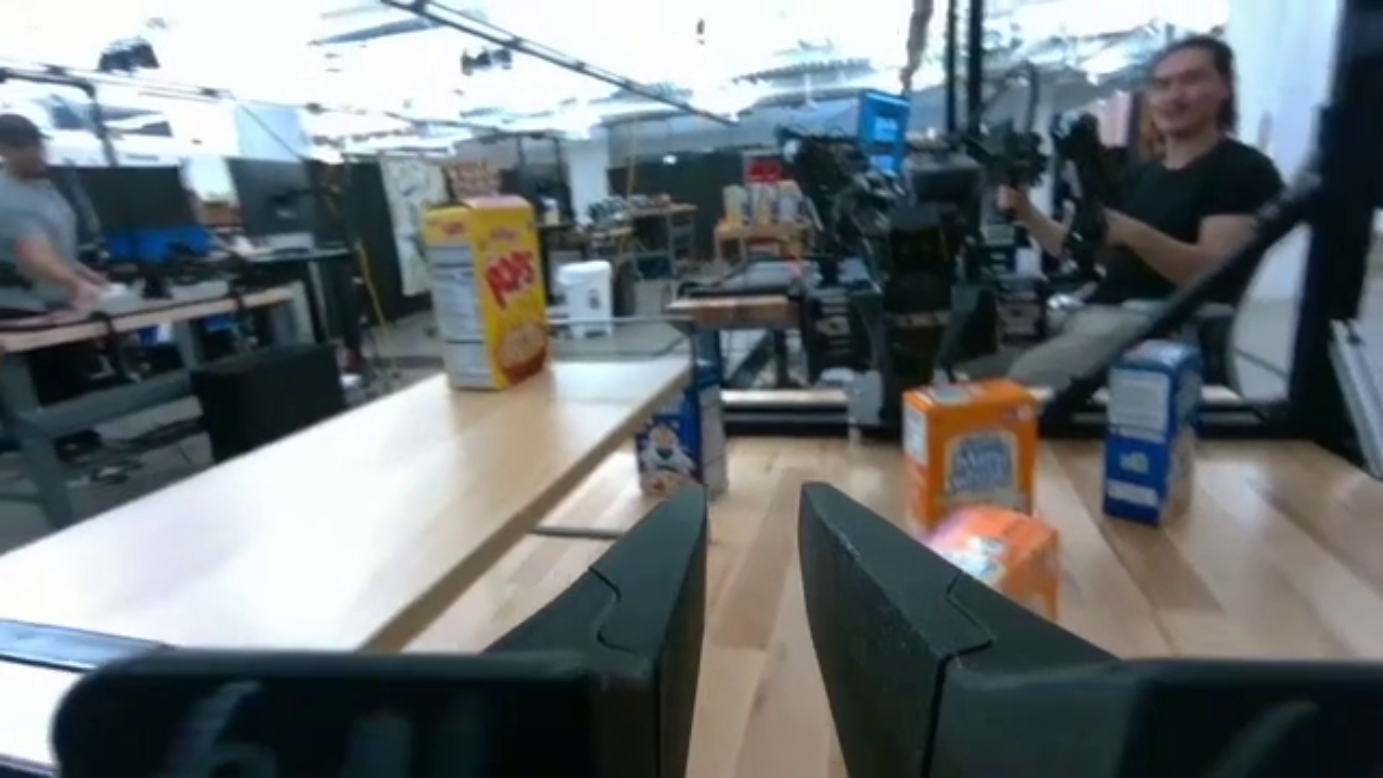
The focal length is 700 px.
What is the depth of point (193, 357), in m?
3.521
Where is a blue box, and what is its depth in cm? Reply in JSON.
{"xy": [679, 441], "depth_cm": 61.2}
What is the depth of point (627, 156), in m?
4.383
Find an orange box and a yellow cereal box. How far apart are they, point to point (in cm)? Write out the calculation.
Orange box: pixel (990, 541), depth ≈ 27.2 cm
Yellow cereal box: pixel (478, 234), depth ≈ 45.1 cm
Difference across the image ≈ 30.1 cm
Depth difference = 45.1 - 27.2 = 17.9 cm
Distance = √(difference across the image² + depth difference²) = √(30.1² + 17.9²) = 35.0 cm
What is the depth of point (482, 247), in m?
0.455
